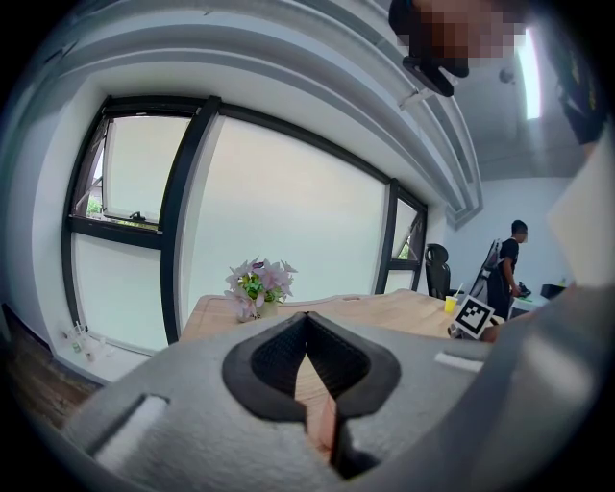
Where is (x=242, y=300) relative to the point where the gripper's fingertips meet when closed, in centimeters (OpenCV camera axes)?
(-16.2, 8.3, 20.5)

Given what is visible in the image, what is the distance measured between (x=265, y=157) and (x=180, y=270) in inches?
34.06

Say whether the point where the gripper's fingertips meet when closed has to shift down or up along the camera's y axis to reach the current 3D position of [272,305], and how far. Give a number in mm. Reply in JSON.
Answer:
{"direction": "down", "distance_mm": 125}

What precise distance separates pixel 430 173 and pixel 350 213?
1137 millimetres

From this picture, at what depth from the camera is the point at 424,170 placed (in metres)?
1.169

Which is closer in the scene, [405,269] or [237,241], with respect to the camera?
[237,241]

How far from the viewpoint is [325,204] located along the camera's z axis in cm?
105.5

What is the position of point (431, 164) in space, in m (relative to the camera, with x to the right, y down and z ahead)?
(1.338, -0.844, 1.164)

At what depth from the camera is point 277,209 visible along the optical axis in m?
0.904

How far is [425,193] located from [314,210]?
144.7cm

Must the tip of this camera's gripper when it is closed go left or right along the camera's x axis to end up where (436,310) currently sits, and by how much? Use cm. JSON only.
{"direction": "right", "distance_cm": 69.7}

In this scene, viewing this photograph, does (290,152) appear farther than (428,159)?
No

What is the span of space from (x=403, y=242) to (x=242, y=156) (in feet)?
6.313

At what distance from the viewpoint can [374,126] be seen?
798mm

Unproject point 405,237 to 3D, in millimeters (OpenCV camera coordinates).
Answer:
(1294, -69, 1699)

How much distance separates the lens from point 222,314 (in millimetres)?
378

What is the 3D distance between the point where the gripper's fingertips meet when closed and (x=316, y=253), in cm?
94.6

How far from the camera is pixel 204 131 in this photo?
579mm

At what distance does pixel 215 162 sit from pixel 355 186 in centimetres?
105.8

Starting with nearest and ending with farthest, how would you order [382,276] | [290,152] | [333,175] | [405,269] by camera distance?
[290,152] → [333,175] → [382,276] → [405,269]

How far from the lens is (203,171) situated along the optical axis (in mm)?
691

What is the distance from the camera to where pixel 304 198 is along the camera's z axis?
0.978m

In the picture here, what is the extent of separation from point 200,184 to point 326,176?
2.795 feet

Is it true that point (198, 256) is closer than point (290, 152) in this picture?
Yes

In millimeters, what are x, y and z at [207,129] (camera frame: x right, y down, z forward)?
(-577, -655, 605)

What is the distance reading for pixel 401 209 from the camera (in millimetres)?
1569

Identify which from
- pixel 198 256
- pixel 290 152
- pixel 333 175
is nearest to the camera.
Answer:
pixel 198 256
